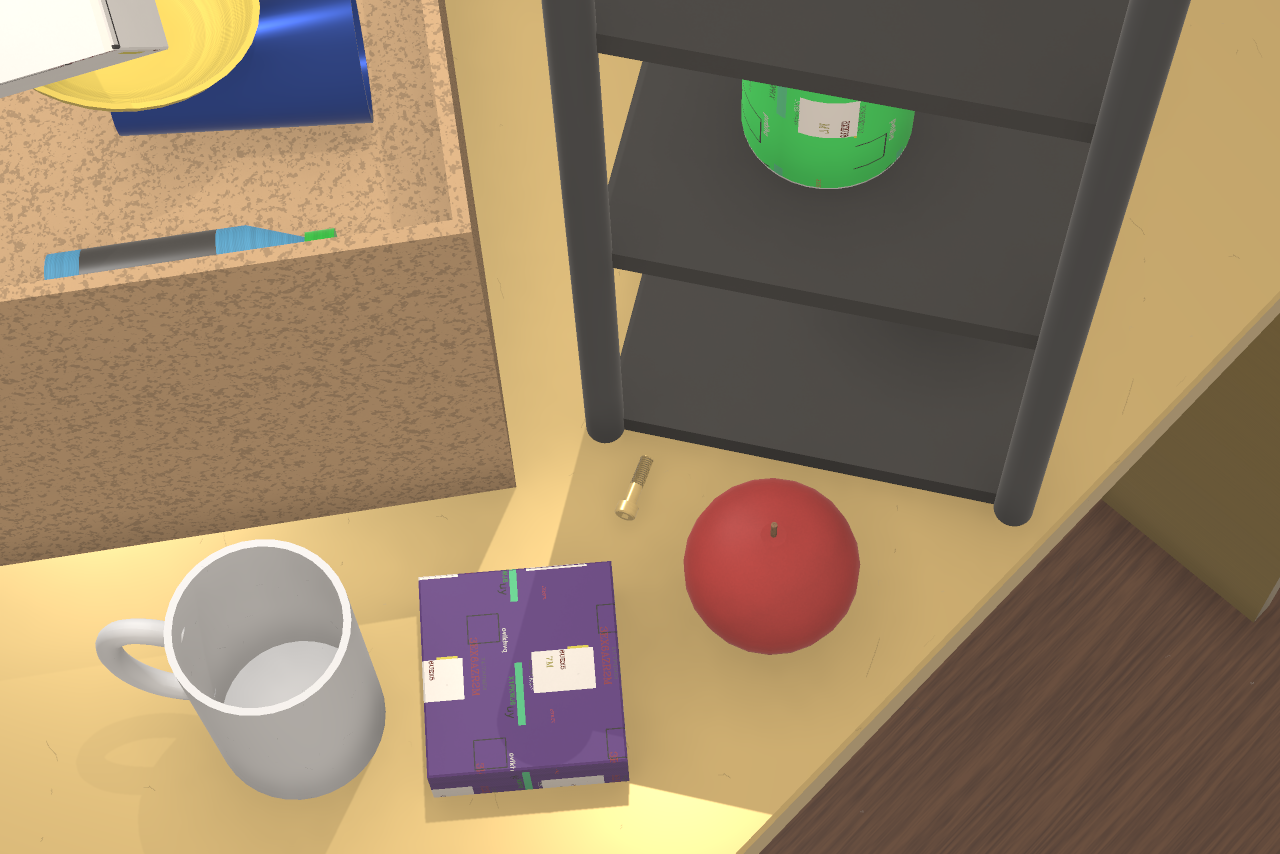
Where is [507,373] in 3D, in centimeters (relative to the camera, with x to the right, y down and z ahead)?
(-5.8, -2.4, 106.6)

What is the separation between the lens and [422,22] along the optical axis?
1.144m

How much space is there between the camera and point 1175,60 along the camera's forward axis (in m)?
1.128

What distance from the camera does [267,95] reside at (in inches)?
42.19

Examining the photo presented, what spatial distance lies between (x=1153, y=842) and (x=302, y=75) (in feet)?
3.561

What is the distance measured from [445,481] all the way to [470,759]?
128 mm

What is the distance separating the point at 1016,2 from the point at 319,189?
0.421 metres

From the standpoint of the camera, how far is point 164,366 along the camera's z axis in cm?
89.7

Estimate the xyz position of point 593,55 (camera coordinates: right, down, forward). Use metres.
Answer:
(-0.015, -0.121, 0.789)

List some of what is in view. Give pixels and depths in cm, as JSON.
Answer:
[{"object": "box", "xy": [521, 679], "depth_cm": 97.6}]

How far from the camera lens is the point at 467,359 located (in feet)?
3.050

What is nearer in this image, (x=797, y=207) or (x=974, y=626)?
(x=797, y=207)

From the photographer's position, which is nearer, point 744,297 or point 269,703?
point 269,703

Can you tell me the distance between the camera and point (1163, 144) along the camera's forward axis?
3.636 feet

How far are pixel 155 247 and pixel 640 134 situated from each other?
0.240 metres

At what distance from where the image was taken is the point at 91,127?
3.685 feet

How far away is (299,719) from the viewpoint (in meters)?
0.904

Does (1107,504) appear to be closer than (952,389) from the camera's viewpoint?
No
